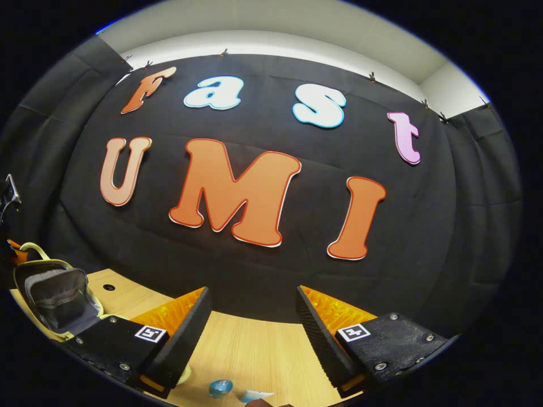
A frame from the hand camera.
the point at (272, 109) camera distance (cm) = 55.5
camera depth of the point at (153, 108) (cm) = 54.1
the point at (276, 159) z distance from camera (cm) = 52.7
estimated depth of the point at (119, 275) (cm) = 51.5
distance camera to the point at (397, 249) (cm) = 53.9
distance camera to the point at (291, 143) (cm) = 54.1
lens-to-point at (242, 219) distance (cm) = 51.3
